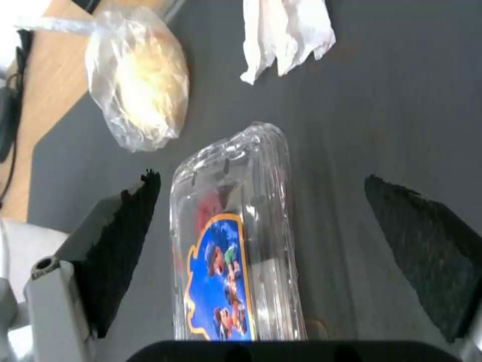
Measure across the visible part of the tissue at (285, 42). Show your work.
Actual size ≈ 6.7 cm
Edge pixels: (243, 42), (335, 42)
Apparent size = 335 − 243 = 92 px
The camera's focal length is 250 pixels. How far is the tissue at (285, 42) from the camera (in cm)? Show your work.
Distance from the camera = focal length × actual size / apparent size = 250 × 6.7 / 92 = 18.2 cm
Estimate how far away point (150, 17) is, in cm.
21.0
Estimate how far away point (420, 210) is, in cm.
8.6
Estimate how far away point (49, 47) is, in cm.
53.6
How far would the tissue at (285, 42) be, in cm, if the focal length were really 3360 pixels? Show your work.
Distance from the camera = focal length × actual size / apparent size = 3360 × 6.7 / 92 = 244.7 cm
